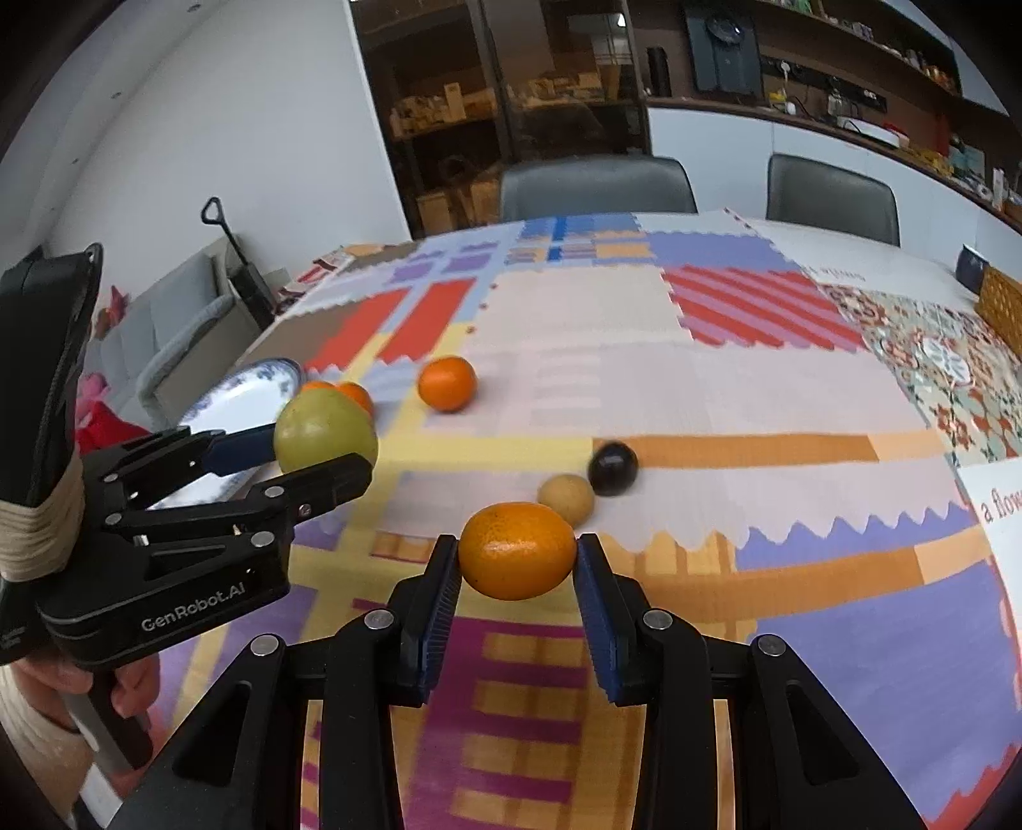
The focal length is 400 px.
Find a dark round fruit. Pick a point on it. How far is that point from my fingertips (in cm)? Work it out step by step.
Where the fingertips would meet: at (520, 549), depth ≈ 12.9 cm
Dark round fruit: at (612, 465), depth ≈ 18.6 cm
Forward = object depth - fingertip depth = 18.6 - 12.9 = 5.7 cm
Right of the fingertips ≈ 4.4 cm
Down from the fingertips ≈ -2.5 cm
Distance = √(forward² + right² + down²) = √(5.7² + 4.4² + (-2.5)²) = 7.6 cm
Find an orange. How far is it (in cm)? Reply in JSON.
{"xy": [516, 548], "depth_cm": 10.7}
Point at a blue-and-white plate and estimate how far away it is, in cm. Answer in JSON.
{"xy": [250, 399], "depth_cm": 33.8}
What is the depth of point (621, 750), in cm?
11.2
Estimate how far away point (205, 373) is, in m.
1.474
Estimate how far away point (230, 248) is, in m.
1.445
